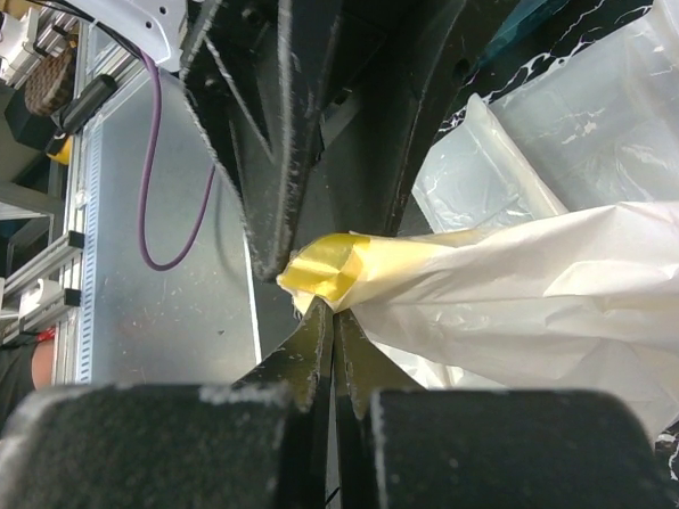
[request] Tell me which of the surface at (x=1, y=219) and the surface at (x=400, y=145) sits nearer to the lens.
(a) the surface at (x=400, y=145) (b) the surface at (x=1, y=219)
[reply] a
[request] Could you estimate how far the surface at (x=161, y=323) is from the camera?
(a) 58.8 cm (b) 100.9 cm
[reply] a
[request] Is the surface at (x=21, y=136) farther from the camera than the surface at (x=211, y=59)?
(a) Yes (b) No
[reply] a
